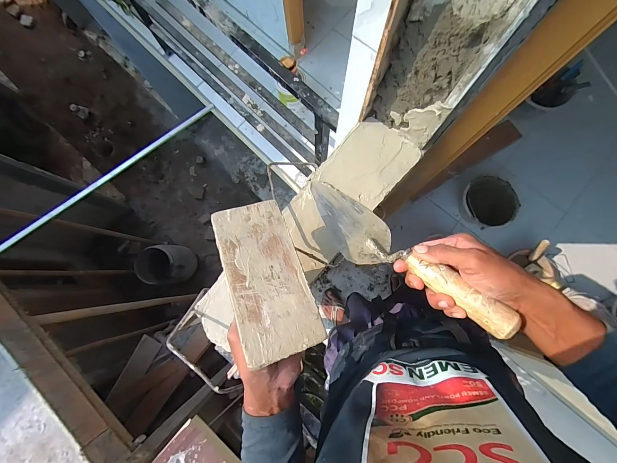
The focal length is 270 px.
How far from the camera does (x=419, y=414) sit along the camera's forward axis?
0.285 m

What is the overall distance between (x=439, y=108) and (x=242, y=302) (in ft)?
1.117

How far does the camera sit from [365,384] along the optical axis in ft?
1.163

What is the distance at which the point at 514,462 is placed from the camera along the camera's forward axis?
0.200m

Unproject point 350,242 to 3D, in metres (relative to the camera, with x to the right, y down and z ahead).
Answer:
(0.061, 0.016, 0.400)

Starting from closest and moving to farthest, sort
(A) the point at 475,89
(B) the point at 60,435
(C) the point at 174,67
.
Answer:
(A) the point at 475,89 → (B) the point at 60,435 → (C) the point at 174,67

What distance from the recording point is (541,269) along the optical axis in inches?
48.94

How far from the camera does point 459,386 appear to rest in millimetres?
311

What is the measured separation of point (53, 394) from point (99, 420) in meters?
0.248

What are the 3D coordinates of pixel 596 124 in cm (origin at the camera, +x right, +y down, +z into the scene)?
(169.2, -62.5, 160.7)

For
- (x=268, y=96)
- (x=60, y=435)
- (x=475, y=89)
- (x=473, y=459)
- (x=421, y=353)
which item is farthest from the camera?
(x=60, y=435)

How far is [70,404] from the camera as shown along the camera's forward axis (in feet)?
4.315

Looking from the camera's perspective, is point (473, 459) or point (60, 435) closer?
point (473, 459)

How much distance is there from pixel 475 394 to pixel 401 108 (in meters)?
0.374

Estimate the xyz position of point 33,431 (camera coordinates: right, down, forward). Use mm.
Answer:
(-1256, 915, 1252)

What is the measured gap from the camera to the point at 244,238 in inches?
12.50

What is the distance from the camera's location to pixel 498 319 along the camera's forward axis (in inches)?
11.30

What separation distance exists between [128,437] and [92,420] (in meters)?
0.205

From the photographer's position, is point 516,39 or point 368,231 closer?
point 516,39

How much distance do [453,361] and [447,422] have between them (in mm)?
121

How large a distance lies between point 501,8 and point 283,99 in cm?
154.8

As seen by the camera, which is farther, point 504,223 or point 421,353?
point 504,223

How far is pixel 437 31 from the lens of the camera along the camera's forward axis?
280 millimetres
